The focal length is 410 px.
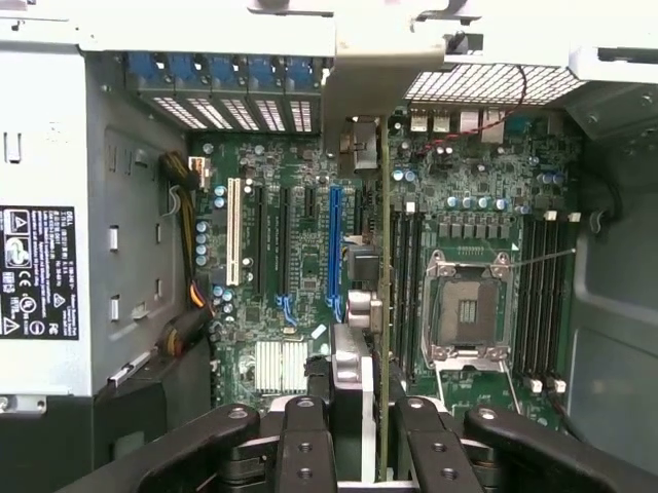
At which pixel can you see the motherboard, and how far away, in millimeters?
(303, 263), 338 millimeters

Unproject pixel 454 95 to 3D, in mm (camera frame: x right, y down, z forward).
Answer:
(88, -109, 280)

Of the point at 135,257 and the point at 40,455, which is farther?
the point at 135,257

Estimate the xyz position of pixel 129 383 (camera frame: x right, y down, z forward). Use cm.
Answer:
(-11.0, 7.3, 22.1)

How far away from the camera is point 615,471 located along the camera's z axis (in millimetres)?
78

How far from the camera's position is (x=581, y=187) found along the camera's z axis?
33.7cm

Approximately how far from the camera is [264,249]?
1.096 ft

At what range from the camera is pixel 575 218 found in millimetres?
321

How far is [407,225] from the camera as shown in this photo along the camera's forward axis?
0.333 metres

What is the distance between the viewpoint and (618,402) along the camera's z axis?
29.4cm

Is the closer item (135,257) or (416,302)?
(135,257)

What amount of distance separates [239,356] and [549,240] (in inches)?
10.97

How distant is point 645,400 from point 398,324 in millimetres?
174

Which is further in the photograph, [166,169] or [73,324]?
[166,169]

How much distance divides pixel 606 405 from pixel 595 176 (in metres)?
0.179

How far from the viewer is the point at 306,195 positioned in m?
0.324

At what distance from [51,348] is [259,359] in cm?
17.0

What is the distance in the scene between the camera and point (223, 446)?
9.1cm
